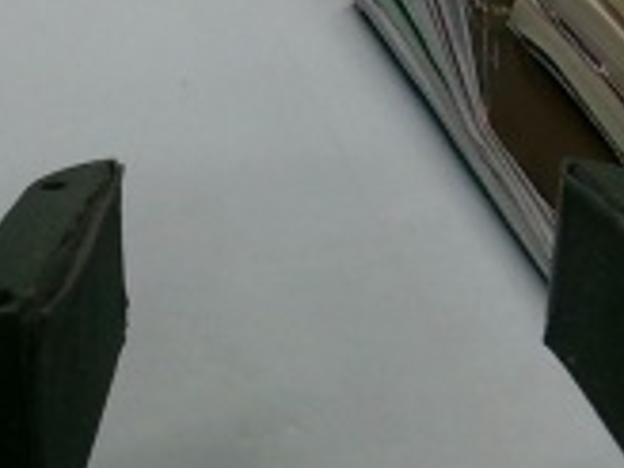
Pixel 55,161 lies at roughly 16.2 cm from the camera.
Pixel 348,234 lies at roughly 16.8 cm from the camera.
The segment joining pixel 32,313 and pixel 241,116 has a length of 12.0 cm.
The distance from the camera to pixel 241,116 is 18.2 cm.
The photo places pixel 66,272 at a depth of 7.5 cm.
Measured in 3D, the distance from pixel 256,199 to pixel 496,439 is 6.4 cm.
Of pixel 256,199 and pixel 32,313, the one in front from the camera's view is pixel 32,313.
